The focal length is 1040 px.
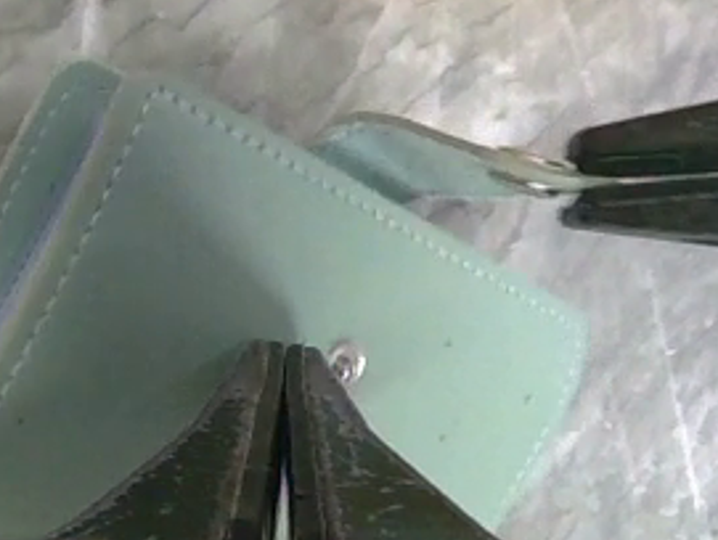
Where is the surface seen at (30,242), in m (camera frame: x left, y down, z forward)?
(0.045, -0.004, 0.141)

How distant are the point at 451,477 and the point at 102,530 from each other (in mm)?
106

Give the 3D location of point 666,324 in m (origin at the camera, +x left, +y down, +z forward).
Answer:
(-0.078, 0.014, 0.270)

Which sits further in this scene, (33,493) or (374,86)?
(374,86)

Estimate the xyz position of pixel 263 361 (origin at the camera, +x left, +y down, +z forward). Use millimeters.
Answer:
(13, 12, 141)

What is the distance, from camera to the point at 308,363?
13.9 centimetres

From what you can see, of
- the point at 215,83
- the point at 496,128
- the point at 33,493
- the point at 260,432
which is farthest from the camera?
the point at 496,128

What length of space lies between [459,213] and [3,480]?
112mm

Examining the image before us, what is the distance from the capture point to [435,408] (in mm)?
176

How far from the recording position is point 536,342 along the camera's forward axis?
0.19m

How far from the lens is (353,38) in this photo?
19.0 centimetres

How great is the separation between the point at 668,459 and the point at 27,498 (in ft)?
0.63

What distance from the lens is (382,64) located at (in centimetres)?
19.5

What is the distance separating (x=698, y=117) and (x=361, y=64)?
0.273 ft

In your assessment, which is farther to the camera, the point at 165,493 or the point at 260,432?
the point at 260,432

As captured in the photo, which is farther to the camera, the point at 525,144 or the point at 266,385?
the point at 525,144

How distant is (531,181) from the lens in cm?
13.0

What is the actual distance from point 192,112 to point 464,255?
0.06 m

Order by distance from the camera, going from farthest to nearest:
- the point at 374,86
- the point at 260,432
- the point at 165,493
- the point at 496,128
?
the point at 496,128 > the point at 374,86 > the point at 260,432 > the point at 165,493

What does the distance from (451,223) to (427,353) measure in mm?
48

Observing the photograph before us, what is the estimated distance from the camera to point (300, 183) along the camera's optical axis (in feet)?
0.48

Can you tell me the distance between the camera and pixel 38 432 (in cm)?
13.5

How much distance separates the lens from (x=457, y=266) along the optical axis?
170mm
